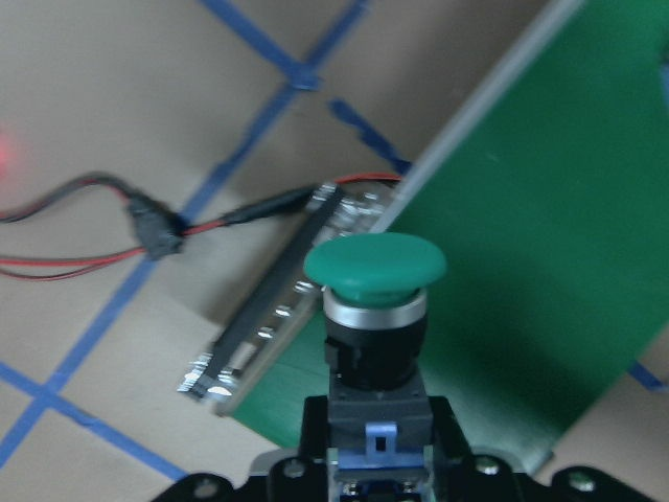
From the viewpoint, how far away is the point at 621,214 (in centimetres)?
22.0

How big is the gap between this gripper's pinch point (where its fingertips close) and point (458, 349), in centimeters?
8.1

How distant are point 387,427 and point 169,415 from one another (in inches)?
8.55

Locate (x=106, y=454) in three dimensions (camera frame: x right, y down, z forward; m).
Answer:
(-0.145, 0.127, 0.300)

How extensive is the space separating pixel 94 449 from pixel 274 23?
274mm

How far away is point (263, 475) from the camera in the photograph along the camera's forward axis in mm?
119

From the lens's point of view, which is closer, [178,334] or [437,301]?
[437,301]

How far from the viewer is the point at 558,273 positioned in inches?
8.81

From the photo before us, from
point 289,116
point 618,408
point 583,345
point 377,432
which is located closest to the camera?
point 377,432

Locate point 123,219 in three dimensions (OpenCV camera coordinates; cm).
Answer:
(-12.0, -1.7, 27.0)

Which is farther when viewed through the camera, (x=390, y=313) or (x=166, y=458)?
(x=166, y=458)

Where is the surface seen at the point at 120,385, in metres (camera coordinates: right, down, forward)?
(-0.132, 0.082, 0.292)

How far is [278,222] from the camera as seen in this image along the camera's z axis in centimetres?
28.0

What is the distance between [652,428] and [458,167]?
263mm

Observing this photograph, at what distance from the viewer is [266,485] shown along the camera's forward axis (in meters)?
0.12

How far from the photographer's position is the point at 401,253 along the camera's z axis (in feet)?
0.45

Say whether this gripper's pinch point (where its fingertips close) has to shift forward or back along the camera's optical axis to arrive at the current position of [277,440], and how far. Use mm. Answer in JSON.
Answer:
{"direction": "forward", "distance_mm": 71}

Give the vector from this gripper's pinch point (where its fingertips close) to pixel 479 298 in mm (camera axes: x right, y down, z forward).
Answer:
(53, -36, 62)

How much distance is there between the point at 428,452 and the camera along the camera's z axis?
0.13 metres

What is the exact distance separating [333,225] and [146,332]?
14.0 centimetres

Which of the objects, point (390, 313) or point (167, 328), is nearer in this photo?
point (390, 313)

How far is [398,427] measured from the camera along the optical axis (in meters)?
0.13

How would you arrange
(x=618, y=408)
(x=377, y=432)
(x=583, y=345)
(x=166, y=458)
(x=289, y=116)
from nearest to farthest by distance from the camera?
(x=377, y=432)
(x=583, y=345)
(x=289, y=116)
(x=166, y=458)
(x=618, y=408)

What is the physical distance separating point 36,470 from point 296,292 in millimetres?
217

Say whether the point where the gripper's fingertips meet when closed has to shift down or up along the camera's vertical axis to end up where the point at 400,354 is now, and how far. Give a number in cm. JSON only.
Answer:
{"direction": "up", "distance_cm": 3.0}

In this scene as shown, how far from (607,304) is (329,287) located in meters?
0.16

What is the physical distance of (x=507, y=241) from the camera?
0.716 feet
